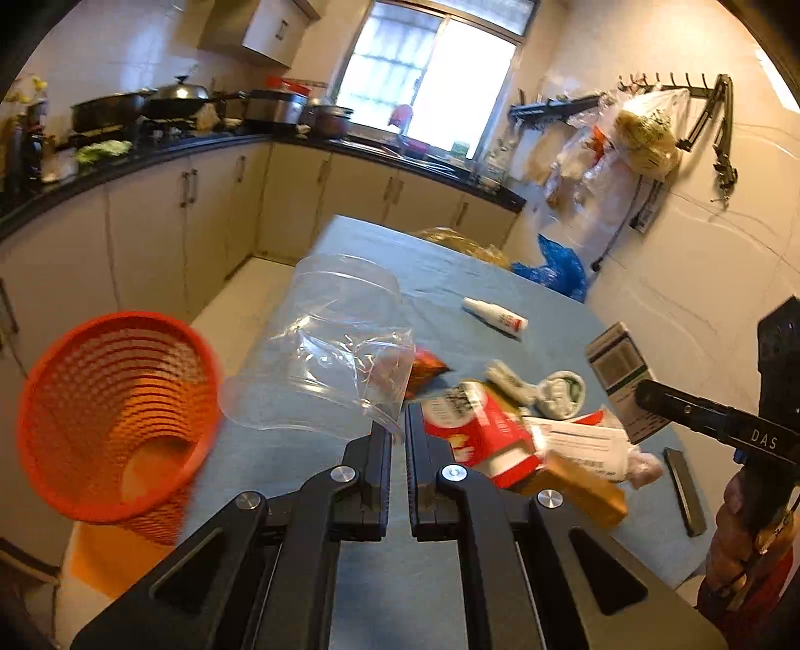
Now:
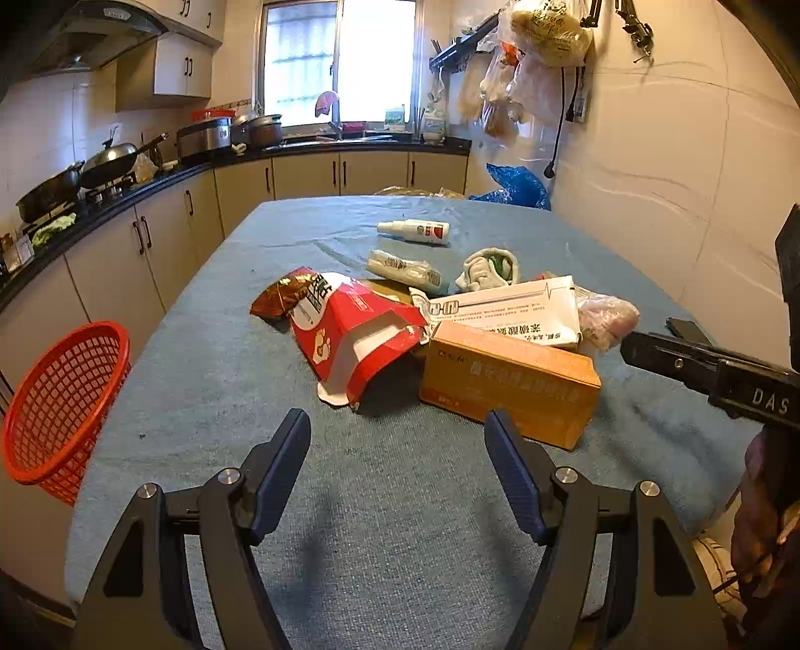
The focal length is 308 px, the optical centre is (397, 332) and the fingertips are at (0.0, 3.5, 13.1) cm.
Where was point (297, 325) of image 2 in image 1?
[429, 417]
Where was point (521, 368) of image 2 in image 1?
[591, 495]
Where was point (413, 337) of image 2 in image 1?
[534, 463]
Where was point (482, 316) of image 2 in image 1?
[566, 444]
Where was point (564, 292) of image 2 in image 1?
[623, 443]
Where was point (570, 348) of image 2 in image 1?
[616, 483]
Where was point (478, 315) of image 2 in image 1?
[563, 442]
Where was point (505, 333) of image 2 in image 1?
[581, 463]
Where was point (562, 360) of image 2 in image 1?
[612, 492]
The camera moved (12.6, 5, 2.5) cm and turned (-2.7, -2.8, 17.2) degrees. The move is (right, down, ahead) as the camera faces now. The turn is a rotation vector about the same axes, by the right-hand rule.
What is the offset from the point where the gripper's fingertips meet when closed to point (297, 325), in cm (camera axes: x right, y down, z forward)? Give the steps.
Same point in image 1: (429, 417)
Lens distortion: small
Corrected for the turn = (429, 417) rotated by (2.7, 2.8, -17.2) degrees = (465, 387)
Parallax in x = 465 - 297 = 168 px
Pixels from centre = 465 - 397 = 68 px
Depth = (focal length * move right - pixels from centre * move ahead) / parallax = (308 * 12.6 - 68 * 2.5) / 168 = (3880.8 - 170) / 168 = 3710.8 / 168 = 22.1 cm
Right of the camera ≈ -7.5 cm
Down from the camera ≈ -0.5 cm
Offset = (right, down, depth) - fingertips = (-7.5, -0.5, 22.1) - (0.0, 3.5, 13.1) = (-7.5, -4.0, 9.0) cm
Is that point where the fingertips would close? no
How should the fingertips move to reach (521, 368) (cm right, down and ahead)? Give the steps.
Same point in image 1: (591, 495)
Lens distortion: too large to triangulate
Estimated depth ≈ 15.2 cm
Right of the camera ≈ 6.5 cm
Down from the camera ≈ 1.9 cm
Offset = (right, down, depth) - fingertips = (6.5, 1.9, 15.2) - (0.0, 3.5, 13.1) = (6.5, -1.6, 2.1) cm
Is that point where the fingertips would close? no
